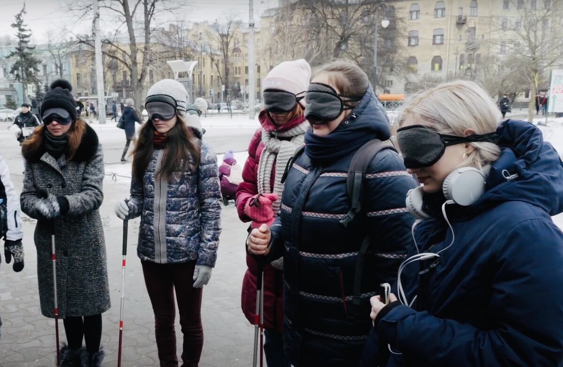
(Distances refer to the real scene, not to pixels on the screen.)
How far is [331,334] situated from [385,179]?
76cm

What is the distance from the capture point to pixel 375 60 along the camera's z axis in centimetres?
3275

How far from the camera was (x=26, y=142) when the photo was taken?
340 cm

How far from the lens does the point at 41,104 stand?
133 inches

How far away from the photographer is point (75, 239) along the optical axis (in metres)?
3.44

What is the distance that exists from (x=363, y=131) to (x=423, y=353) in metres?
1.05

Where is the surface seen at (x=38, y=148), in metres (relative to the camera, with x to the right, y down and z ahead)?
(-1.69, -0.24, 3.36)

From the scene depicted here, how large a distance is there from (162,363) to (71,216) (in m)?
1.20

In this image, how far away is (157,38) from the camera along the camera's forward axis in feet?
120

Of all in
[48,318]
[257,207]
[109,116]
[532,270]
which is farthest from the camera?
[109,116]

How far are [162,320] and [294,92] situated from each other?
1.77m

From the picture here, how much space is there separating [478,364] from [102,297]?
2.84 meters

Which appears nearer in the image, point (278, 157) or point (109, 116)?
point (278, 157)

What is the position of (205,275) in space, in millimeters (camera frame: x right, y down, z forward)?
(-491, 596, 3133)

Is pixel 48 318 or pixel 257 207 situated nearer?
pixel 257 207

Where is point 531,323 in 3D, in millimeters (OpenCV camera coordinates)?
(671, 375, 1298)

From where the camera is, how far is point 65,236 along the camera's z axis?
11.3ft

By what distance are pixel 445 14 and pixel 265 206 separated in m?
68.2

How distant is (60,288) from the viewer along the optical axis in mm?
3408

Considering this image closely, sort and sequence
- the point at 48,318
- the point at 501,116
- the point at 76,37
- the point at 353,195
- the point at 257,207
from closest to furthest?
1. the point at 501,116
2. the point at 353,195
3. the point at 257,207
4. the point at 48,318
5. the point at 76,37

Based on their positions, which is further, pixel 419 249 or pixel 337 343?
pixel 337 343

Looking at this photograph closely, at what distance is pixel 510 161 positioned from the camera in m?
1.47

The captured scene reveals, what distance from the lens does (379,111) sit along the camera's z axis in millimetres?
2285
